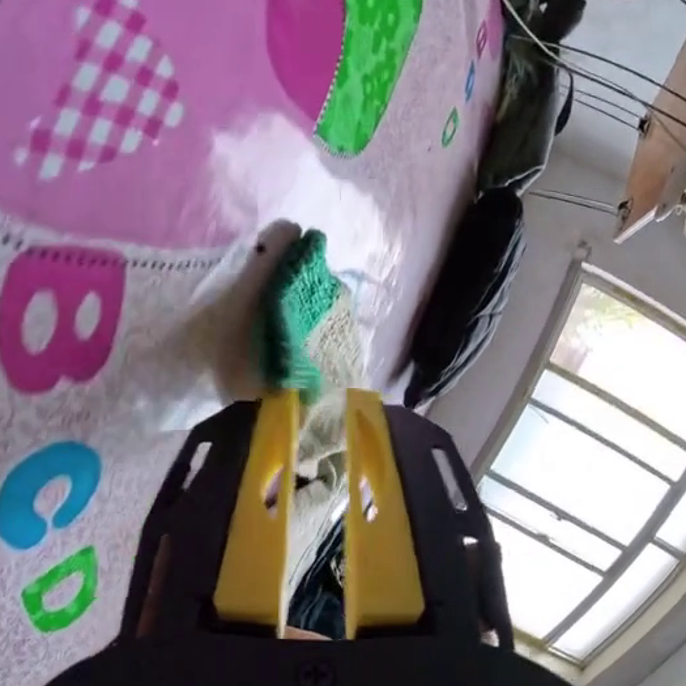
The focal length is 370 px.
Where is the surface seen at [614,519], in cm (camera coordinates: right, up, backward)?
(187.6, -108.9, -191.5)

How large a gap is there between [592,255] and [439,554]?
2184 mm

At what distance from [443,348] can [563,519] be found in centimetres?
236.6

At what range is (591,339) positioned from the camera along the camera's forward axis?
1.936m

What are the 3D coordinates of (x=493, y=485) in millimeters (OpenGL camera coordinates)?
(1045, -931, -2278)

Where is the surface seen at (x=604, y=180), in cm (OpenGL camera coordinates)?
(139.4, 90.4, -162.3)

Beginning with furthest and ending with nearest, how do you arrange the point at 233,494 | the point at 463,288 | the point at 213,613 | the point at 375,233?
1. the point at 463,288
2. the point at 375,233
3. the point at 233,494
4. the point at 213,613

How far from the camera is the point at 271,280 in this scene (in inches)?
5.90

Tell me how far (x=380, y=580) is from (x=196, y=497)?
0.045 metres

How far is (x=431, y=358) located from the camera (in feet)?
1.798

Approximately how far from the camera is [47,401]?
77 millimetres

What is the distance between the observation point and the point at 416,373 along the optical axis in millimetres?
592

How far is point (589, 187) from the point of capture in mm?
1666

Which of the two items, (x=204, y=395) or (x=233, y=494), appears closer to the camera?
(x=233, y=494)

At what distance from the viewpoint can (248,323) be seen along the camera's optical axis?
152mm

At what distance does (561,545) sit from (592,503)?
389 millimetres

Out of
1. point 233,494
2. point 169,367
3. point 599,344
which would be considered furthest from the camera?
point 599,344

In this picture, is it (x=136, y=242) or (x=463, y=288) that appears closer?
(x=136, y=242)

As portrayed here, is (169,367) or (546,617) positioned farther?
(546,617)

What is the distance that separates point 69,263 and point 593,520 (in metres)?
2.867

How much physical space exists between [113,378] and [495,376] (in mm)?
2124

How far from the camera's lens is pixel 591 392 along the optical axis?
1959 mm

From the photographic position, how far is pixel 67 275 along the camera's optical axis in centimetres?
7.1
